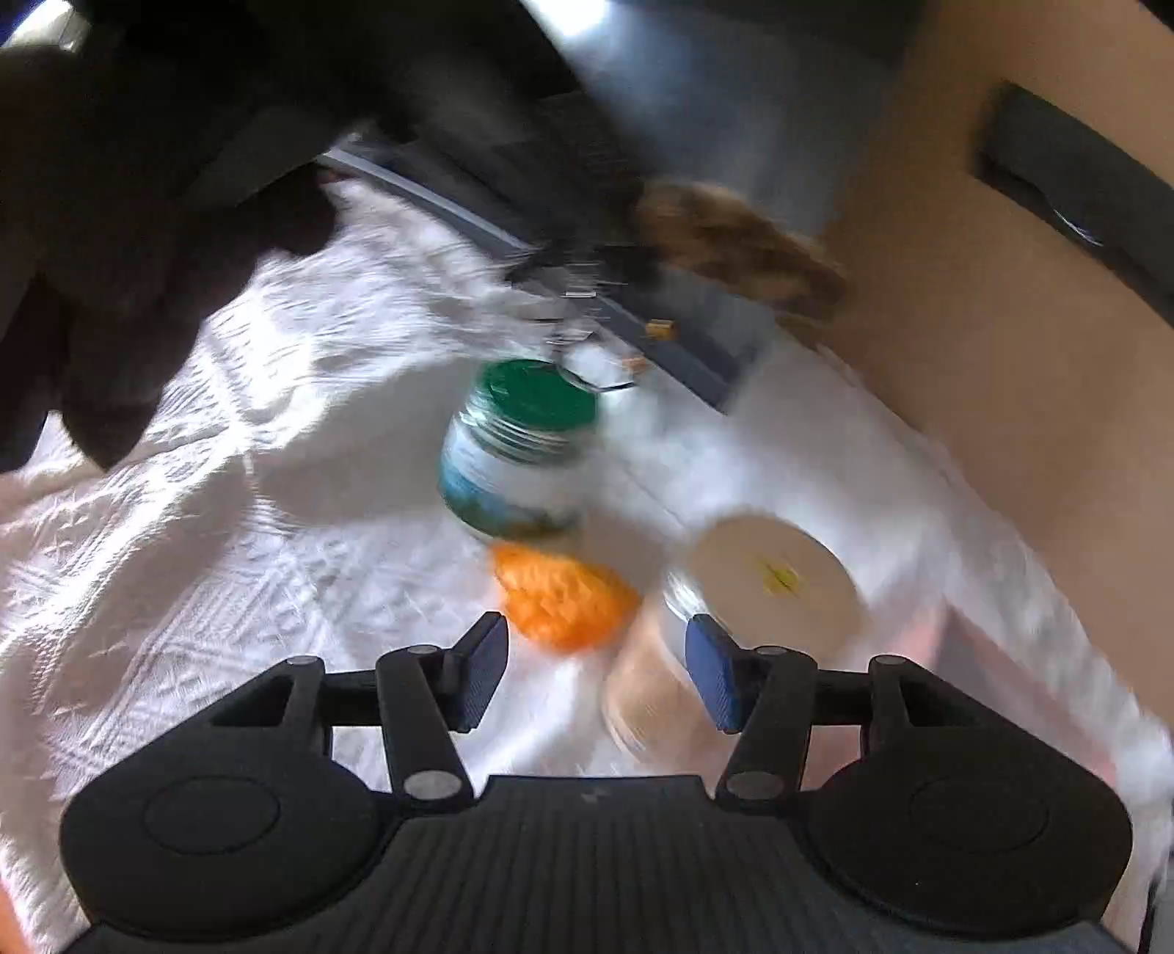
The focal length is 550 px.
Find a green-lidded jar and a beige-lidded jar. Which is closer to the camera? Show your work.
Green-lidded jar: pixel (515, 459), depth ≈ 25.2 cm
Beige-lidded jar: pixel (768, 581), depth ≈ 18.4 cm
Depths: 18.4 < 25.2
Closer to the camera: beige-lidded jar
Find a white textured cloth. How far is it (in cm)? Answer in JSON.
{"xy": [275, 521], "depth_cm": 24.7}
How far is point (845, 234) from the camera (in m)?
0.359
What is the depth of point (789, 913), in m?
0.037
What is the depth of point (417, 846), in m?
0.045
